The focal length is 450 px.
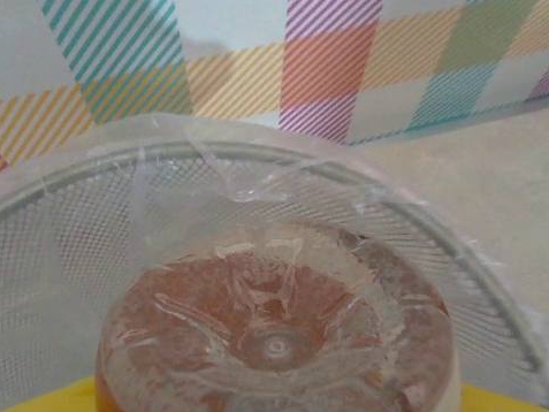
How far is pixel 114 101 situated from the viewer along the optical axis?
0.390 metres

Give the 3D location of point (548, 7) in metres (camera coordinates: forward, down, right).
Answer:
(0.467, -0.201, 0.278)

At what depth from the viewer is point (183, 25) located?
1.141 ft

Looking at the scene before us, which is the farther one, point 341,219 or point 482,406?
point 341,219

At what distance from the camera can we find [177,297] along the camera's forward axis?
74 mm

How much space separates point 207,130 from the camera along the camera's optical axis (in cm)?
19.8

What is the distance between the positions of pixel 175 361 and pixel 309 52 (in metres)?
0.388

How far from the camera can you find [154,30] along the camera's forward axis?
0.344 m

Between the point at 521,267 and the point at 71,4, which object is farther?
the point at 521,267

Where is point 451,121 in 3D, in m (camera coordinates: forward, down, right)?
(0.586, -0.108, 0.228)

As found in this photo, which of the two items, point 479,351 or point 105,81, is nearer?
point 479,351

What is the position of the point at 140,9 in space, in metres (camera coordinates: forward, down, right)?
(0.325, -0.140, -0.095)

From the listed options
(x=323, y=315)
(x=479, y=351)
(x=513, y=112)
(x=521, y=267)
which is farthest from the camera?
(x=513, y=112)

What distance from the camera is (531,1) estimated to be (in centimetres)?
45.0

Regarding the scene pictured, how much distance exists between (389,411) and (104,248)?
0.195m

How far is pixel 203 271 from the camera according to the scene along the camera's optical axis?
7.9 cm

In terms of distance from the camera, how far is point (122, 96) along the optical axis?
1.271 feet

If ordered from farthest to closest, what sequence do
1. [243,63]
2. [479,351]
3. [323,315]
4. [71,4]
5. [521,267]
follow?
1. [521,267]
2. [243,63]
3. [71,4]
4. [479,351]
5. [323,315]

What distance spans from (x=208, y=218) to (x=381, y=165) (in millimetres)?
356

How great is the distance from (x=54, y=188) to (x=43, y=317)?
7.3cm

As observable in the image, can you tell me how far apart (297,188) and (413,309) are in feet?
0.431

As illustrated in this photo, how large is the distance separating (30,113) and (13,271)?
224 mm

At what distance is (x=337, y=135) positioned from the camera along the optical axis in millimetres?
542
